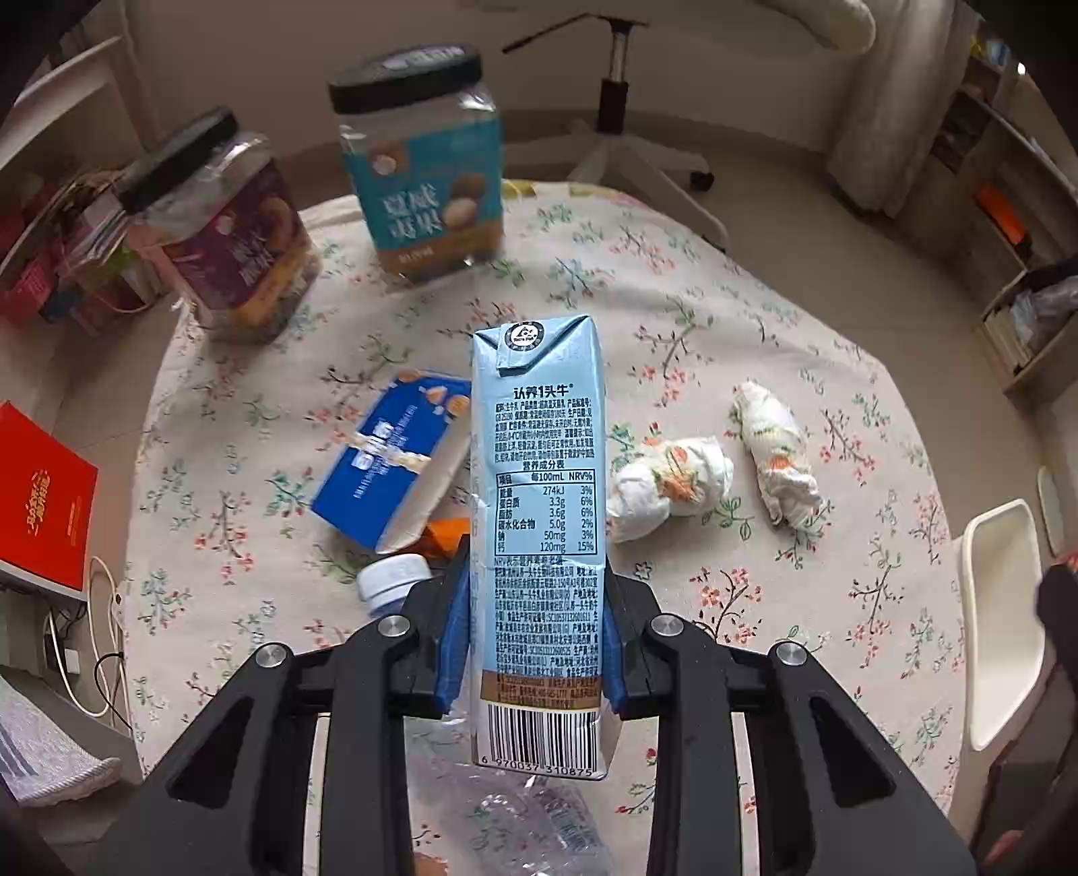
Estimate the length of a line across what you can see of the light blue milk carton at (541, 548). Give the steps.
Actual size ~ 3.2 cm
Edge pixels: (471, 551), (604, 546)
Size in pixels = sqrt((604 - 471)**2 + (551 - 546)**2) = 133 px
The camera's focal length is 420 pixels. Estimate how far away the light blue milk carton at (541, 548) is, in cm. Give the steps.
Distance from the camera = focal length * actual size / size in pixels = 420 * 3.2 / 133 = 10.1 cm
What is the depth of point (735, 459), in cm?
22.1
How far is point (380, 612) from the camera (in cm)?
15.1
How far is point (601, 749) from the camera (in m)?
0.077
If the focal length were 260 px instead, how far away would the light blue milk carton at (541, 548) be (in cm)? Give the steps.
Distance from the camera = focal length * actual size / size in pixels = 260 * 3.2 / 133 = 6.3 cm
